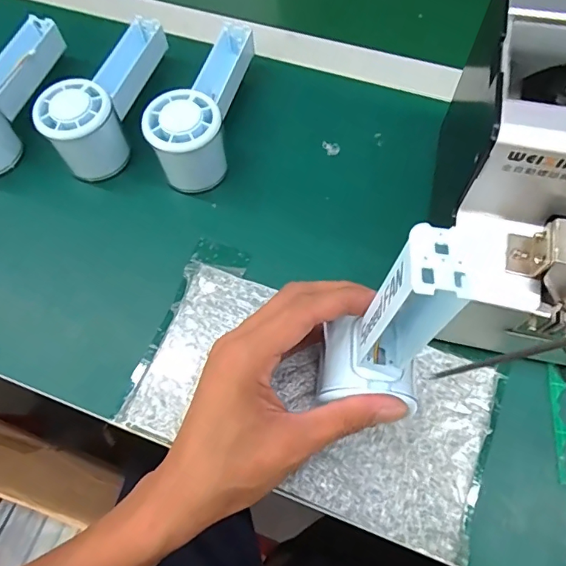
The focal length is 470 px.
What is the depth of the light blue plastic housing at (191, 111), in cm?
39.0
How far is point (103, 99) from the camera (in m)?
0.370
